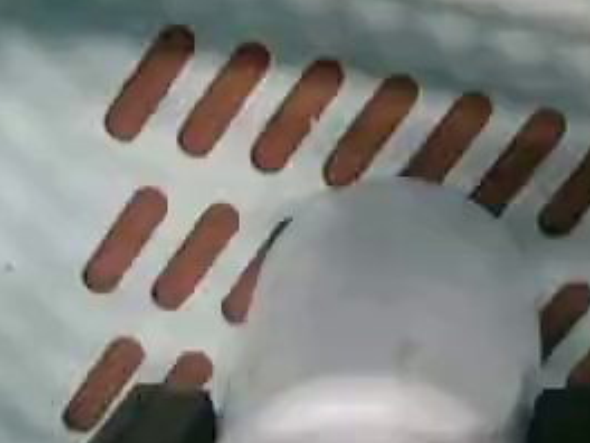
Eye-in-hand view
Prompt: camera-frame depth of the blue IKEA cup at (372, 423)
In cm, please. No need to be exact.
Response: Depth: 12 cm.

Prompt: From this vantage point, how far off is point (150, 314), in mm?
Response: It's roughly 233 mm from the lens.

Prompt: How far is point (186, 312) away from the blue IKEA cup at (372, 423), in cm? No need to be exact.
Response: Around 12 cm, point to point.

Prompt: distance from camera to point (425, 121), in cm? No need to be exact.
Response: That's 21 cm.

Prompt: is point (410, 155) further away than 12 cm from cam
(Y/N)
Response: Y

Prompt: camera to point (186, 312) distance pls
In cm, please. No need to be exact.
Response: It's 23 cm away.

